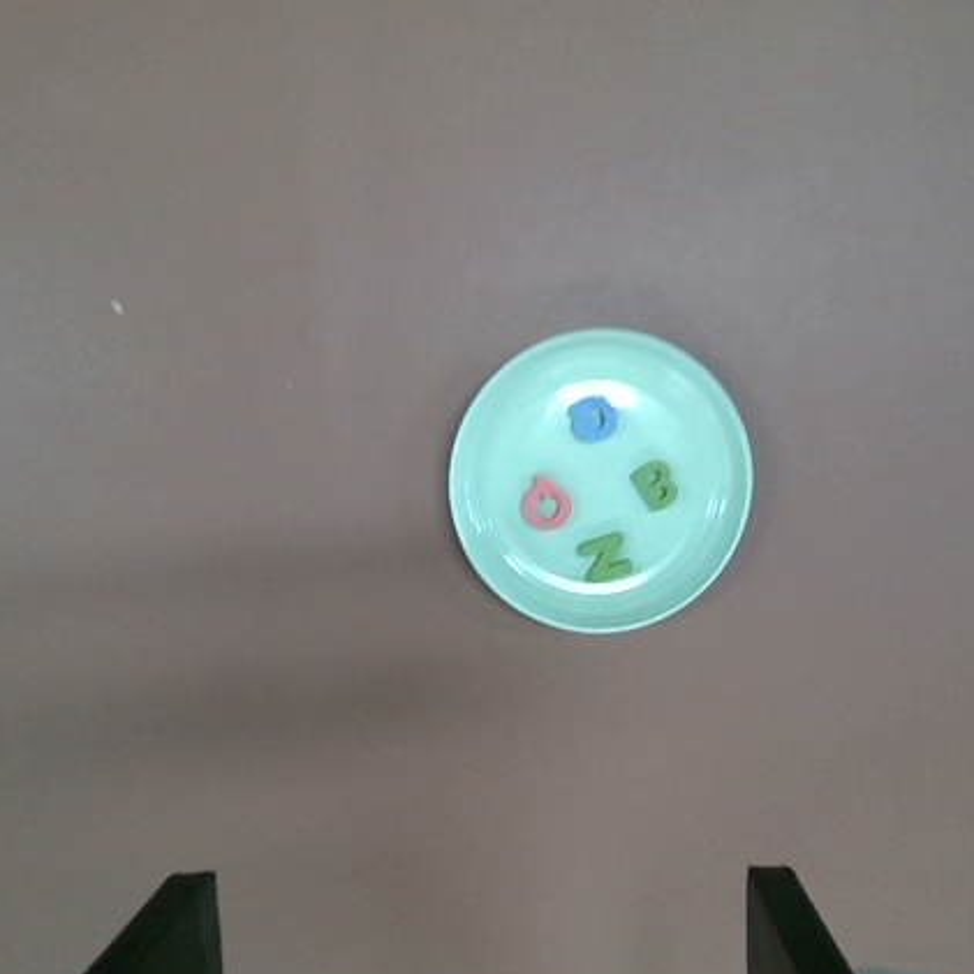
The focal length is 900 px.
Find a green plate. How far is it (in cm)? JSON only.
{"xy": [600, 463], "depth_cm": 60.2}
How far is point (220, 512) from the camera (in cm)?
60.3
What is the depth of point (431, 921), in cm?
66.2
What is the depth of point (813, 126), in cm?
56.6
